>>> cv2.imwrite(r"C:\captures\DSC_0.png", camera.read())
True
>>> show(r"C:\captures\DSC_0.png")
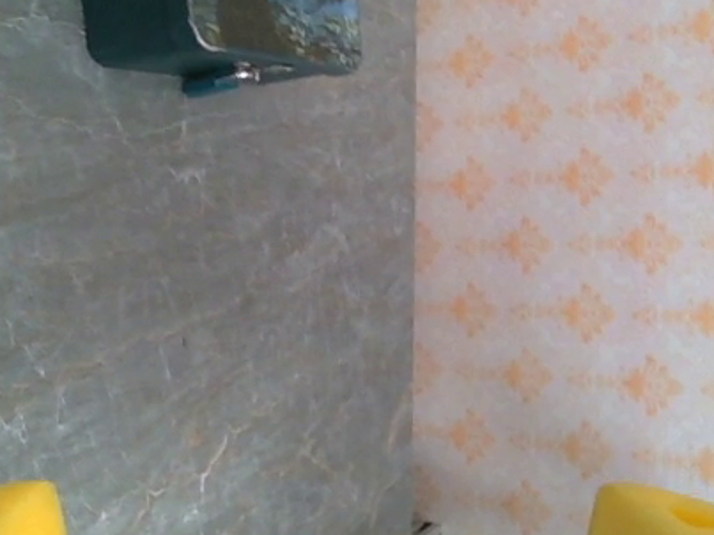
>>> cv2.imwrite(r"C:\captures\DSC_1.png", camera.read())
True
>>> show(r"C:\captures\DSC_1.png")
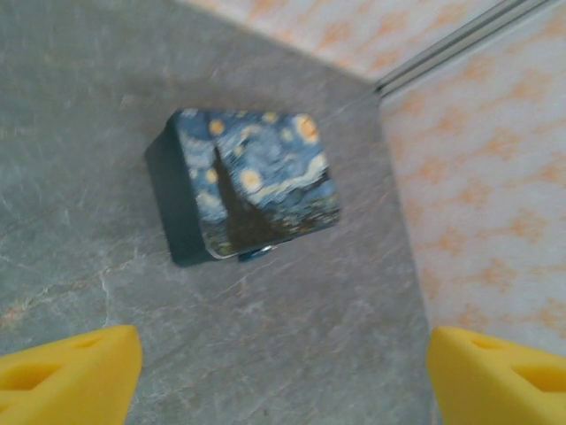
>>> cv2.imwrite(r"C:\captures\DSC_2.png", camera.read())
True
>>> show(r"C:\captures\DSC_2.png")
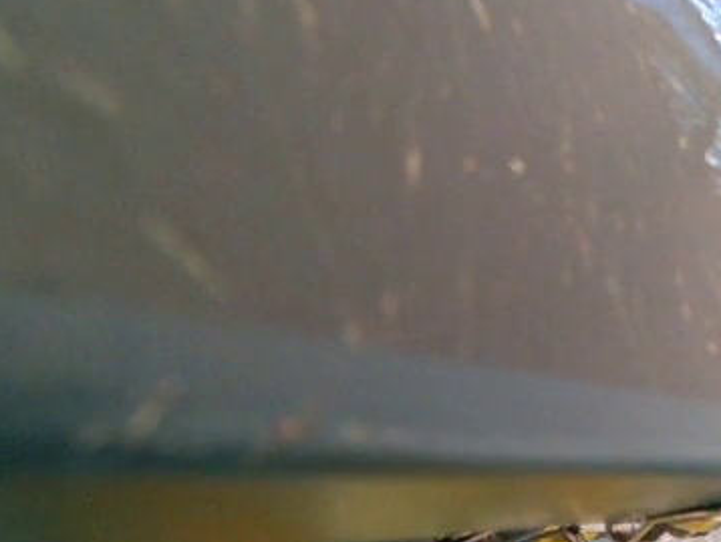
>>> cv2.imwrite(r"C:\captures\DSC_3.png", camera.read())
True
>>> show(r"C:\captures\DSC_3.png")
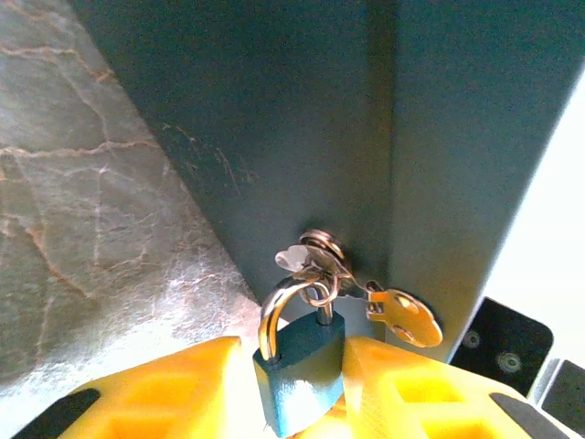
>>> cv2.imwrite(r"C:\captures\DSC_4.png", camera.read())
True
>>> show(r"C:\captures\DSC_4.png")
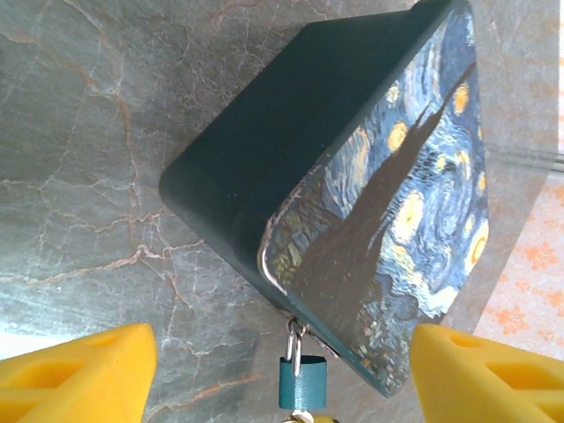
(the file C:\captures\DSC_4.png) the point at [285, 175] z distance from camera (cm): 10.4
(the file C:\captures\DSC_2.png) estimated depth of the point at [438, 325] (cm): 4.6
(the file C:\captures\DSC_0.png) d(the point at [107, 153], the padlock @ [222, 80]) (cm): 8.4
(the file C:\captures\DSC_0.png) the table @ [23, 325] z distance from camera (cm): 32.2
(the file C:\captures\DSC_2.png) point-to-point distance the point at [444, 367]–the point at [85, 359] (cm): 2.0
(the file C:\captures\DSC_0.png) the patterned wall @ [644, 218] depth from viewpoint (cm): 71.6
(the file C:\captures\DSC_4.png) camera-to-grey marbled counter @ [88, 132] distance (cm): 12.5
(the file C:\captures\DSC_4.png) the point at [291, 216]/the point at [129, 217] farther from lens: point at [129, 217]
